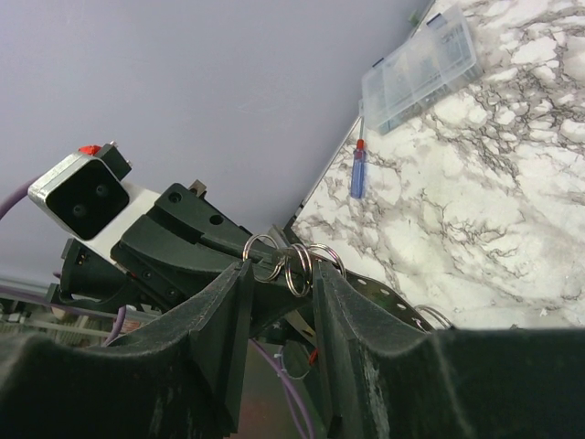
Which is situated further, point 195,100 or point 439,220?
point 195,100

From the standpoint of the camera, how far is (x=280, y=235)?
82.8 cm

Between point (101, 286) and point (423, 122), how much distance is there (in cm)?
53.5

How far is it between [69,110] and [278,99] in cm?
36.8

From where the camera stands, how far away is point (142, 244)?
0.21 m

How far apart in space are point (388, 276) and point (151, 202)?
407mm

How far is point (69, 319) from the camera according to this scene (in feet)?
7.48

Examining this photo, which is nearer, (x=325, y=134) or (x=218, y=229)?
(x=218, y=229)

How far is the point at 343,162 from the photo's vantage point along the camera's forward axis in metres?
0.73

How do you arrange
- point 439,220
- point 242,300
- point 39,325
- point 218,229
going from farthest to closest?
1. point 39,325
2. point 439,220
3. point 218,229
4. point 242,300

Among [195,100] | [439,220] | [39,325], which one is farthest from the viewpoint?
[39,325]

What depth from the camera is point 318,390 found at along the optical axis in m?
0.58

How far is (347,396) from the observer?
0.07m

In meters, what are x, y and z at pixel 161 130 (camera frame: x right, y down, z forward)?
(-0.247, -0.169, 0.657)

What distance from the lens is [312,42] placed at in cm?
68.8

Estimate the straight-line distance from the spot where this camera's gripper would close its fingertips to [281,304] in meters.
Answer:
0.04

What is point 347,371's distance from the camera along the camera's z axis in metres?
0.06

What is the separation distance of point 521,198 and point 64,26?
2.257 feet

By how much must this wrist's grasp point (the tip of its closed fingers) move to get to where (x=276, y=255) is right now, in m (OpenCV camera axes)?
(-0.004, -0.003, 0.032)

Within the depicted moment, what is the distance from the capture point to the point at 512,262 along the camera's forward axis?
0.42 m

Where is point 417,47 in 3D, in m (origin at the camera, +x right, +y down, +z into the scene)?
(0.213, -0.306, 0.622)

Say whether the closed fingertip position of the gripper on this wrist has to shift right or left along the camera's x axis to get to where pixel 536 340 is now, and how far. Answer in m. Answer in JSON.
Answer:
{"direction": "right", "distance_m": 0.027}

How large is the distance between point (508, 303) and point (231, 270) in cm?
39.4

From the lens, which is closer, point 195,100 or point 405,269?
point 405,269

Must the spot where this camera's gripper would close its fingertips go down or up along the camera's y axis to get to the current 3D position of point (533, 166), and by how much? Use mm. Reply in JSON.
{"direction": "up", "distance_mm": 87}

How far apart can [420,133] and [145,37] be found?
480mm

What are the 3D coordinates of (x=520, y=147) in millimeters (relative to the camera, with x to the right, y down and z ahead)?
(290, -96, 456)
